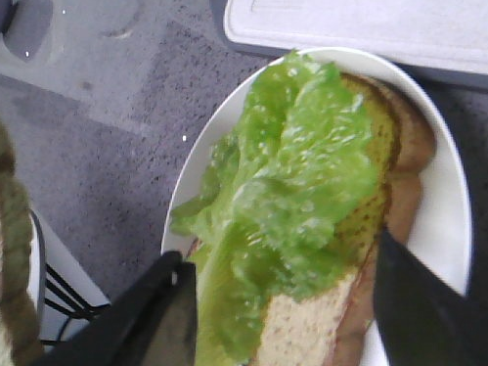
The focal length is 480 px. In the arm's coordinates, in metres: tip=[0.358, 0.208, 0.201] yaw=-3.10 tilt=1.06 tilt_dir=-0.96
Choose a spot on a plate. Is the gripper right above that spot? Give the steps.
Plate: at (439, 240)
Going straight down, the gripper lands at: (452, 316)
Error right in the picture: about 0.001 m
Error up in the picture: about 0.026 m
Picture right, in the arm's axes = (cos(yaw), sin(yaw)) = (cos(-3.10), sin(-3.10)) = (-0.999, -0.042)
Picture up, in the arm's axes = (-sin(yaw), cos(yaw)) = (0.042, -0.999)
Move = error right * picture right + error up * picture up = 0.001 * (-0.999, -0.042) + 0.026 * (0.042, -0.999) = (0.000, -0.026) m
Goal = tip + move = (0.358, 0.208) + (0.000, -0.026) = (0.358, 0.182) m
Length of the move = sqrt(0.000^2 + (-0.026)^2) = 0.026 m
Lined up (within 0.02 m)? 0.026 >= 0.02, so no
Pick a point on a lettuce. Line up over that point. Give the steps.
Lettuce: at (291, 169)
Going straight down, the gripper lands at: (452, 316)
Error right in the picture: about -0.037 m
Error up in the picture: about 0.056 m
Picture right, in the arm's axes = (cos(yaw), sin(yaw)) = (cos(-3.10), sin(-3.10)) = (-0.999, -0.042)
Picture up, in the arm's axes = (-sin(yaw), cos(yaw)) = (0.042, -0.999)
Move = error right * picture right + error up * picture up = -0.037 * (-0.999, -0.042) + 0.056 * (0.042, -0.999) = (0.039, -0.054) m
Goal = tip + move = (0.358, 0.208) + (0.039, -0.054) = (0.397, 0.154) m
Length of the move = sqrt(0.039^2 + (-0.054)^2) = 0.067 m
Already lined up (within 0.02 m)? 0.067 >= 0.02, so no
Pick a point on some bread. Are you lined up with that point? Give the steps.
Bread: at (0, 326)
Going straight down, the gripper lands at: (452, 316)
Error right in the picture: about -0.154 m
Error up in the picture: about 0.003 m
Picture right, in the arm's axes = (cos(yaw), sin(yaw)) = (cos(-3.10), sin(-3.10)) = (-0.999, -0.042)
Picture up, in the arm's axes = (-sin(yaw), cos(yaw)) = (0.042, -0.999)
Move = error right * picture right + error up * picture up = -0.154 * (-0.999, -0.042) + 0.003 * (0.042, -0.999) = (0.154, 0.003) m
Goal = tip + move = (0.358, 0.208) + (0.154, 0.003) = (0.512, 0.211) m
Length of the move = sqrt(0.154^2 + 0.003^2) = 0.154 m
Lined up (within 0.02 m)? 0.154 >= 0.02, so no
